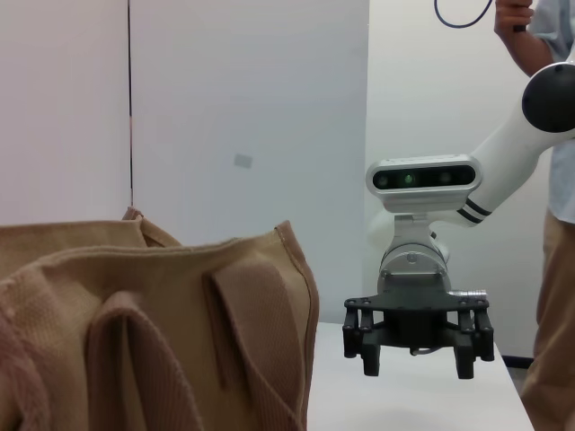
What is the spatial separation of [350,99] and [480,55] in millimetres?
1117

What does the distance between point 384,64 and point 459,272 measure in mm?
850

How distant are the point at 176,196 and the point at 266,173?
0.167 metres

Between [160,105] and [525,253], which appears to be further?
[525,253]

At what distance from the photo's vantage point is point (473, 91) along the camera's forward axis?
179.3 cm

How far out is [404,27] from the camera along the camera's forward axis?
1.819m

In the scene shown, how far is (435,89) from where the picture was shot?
1819mm

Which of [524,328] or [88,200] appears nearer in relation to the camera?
[88,200]

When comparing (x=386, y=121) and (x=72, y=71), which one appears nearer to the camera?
(x=72, y=71)

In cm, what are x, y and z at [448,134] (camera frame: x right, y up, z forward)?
(55.6, 27.9, 183.0)

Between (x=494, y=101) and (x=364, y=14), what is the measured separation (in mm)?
1106

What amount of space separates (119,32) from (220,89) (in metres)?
0.185

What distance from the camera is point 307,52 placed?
864mm

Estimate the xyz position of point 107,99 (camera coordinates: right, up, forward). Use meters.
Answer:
(-0.274, 0.187, 0.868)

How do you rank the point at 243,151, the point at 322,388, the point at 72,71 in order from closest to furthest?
the point at 322,388
the point at 72,71
the point at 243,151

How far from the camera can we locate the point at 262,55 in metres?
0.884

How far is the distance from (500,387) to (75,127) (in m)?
0.649

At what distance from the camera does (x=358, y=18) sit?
0.838 meters

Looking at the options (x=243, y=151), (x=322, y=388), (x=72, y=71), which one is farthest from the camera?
(x=243, y=151)

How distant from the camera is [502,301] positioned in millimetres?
2096

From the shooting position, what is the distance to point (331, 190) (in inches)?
34.52

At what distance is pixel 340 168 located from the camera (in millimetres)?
868

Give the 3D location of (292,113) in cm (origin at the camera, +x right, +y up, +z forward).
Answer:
(1.8, 16.9, 88.4)
